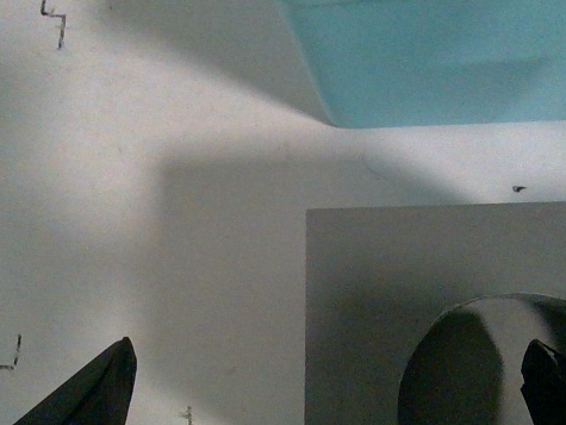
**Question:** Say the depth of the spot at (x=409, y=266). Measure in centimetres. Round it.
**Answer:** Around 10 cm.

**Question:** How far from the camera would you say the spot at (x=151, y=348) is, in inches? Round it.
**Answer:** Its depth is about 8 in.

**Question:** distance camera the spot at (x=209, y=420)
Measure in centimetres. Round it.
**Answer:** 18 cm.

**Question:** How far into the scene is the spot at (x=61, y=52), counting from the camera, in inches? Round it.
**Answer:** About 9 in from the camera.

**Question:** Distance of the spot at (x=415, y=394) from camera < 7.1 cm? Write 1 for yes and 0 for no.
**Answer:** 0

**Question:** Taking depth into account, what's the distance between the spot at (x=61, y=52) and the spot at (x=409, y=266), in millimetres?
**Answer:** Straight line: 216 mm.

